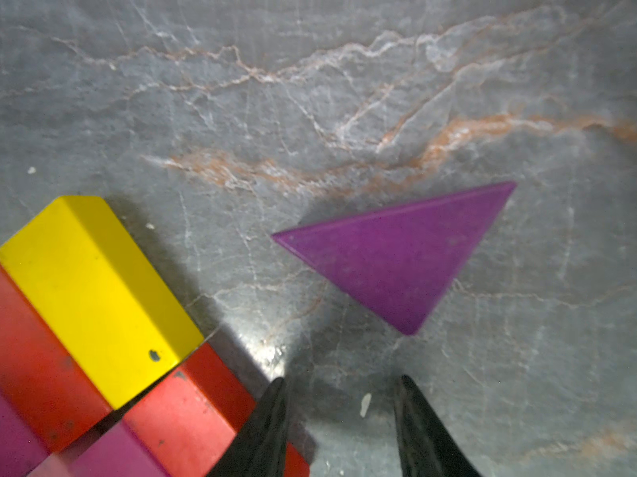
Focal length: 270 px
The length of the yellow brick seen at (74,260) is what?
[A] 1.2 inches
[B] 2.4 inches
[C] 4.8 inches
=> [B]
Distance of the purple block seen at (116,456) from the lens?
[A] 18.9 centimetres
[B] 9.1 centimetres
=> [B]
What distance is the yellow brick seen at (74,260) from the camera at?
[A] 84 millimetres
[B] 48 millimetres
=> [A]
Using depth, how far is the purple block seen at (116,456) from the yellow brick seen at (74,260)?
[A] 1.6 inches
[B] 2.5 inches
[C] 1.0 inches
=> [B]
